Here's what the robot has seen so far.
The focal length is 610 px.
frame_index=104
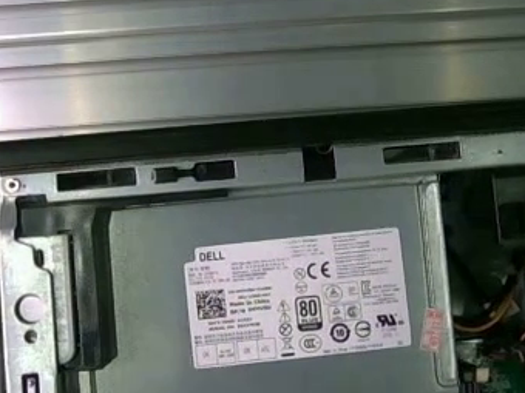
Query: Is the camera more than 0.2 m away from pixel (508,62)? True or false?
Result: True
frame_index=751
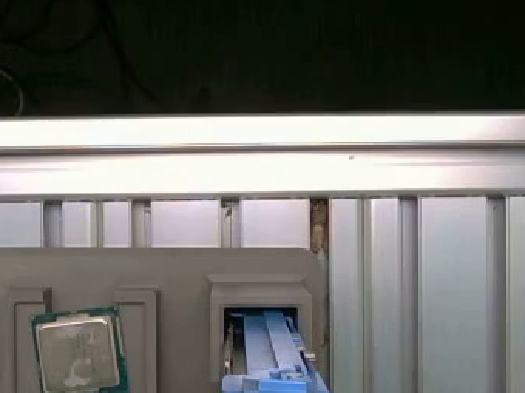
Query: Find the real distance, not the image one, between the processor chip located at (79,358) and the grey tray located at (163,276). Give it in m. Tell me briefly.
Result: Close to 0.05 m.
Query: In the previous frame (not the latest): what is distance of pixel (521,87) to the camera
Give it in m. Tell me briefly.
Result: Close to 0.39 m.
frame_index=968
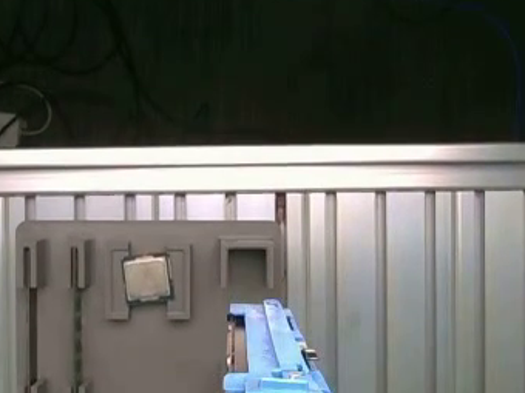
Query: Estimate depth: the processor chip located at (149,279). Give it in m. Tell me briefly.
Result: Approximately 0.46 m.
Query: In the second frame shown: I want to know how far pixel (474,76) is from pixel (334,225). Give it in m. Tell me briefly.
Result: Just about 0.97 m.
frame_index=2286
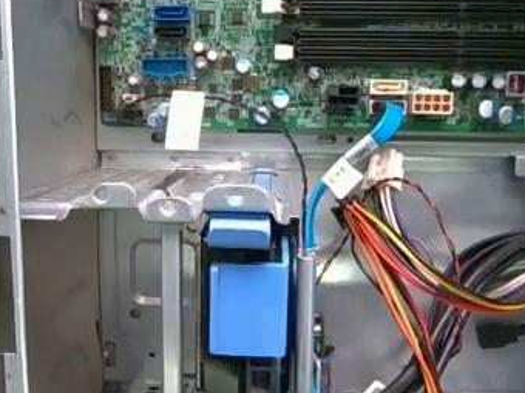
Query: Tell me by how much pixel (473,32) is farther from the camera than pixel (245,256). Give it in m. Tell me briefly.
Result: Something like 0.12 m.
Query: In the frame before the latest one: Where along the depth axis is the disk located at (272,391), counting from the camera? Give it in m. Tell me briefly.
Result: Somewhere near 0.14 m.
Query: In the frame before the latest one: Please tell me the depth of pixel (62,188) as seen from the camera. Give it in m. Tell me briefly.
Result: It's 0.48 m away.
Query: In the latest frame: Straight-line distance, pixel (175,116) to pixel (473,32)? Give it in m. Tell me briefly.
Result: approx 0.15 m
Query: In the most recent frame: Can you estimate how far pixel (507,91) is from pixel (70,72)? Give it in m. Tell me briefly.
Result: The distance is about 0.20 m.
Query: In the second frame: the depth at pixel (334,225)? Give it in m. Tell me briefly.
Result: Approximately 0.28 m.
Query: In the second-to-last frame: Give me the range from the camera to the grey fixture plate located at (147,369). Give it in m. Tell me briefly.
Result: It's about 0.47 m away.
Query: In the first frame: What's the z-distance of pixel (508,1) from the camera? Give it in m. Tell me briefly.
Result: The camera is 0.40 m from pixel (508,1).
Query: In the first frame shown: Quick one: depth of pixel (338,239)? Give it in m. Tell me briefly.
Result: 0.22 m from the camera.
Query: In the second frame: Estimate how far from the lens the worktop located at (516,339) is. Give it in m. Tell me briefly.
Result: Depth: 0.28 m.
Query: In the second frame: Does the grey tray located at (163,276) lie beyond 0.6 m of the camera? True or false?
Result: False
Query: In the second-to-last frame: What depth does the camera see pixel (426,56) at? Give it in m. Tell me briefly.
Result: The depth is 1.36 m.
